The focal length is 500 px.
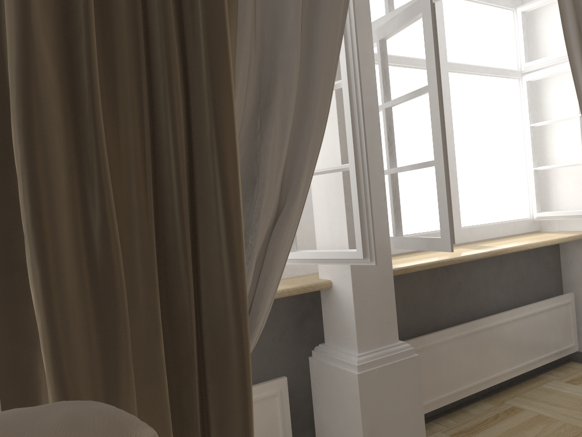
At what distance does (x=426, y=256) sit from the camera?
7.83 feet

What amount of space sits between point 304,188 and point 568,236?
6.91 ft

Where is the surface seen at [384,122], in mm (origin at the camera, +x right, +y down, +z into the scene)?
(388, -397, 2092)

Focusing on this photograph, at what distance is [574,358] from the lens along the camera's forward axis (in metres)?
3.11

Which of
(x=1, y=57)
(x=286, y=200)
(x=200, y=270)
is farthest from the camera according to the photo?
(x=286, y=200)

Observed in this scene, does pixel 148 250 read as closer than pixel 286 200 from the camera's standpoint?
Yes

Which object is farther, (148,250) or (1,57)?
(148,250)

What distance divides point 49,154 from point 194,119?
315mm

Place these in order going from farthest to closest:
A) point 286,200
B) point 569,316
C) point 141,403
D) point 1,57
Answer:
point 569,316
point 286,200
point 141,403
point 1,57

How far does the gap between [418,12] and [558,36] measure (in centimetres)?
170

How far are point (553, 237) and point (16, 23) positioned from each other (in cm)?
275

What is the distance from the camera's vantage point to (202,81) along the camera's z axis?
3.45 ft

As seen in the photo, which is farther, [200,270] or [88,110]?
[200,270]

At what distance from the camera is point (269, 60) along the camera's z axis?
1260 millimetres

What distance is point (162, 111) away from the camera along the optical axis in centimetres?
103

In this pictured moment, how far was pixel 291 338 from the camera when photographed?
2.08 meters

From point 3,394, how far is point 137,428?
1.63 ft

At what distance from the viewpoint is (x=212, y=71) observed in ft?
3.39

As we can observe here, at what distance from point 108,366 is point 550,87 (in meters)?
3.12

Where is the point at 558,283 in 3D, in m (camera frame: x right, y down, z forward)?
(1.66, 0.40, 3.12)

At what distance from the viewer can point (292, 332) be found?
209 centimetres

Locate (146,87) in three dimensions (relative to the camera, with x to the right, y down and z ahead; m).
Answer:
(-0.30, -0.27, 1.04)

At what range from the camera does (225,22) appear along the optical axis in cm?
106
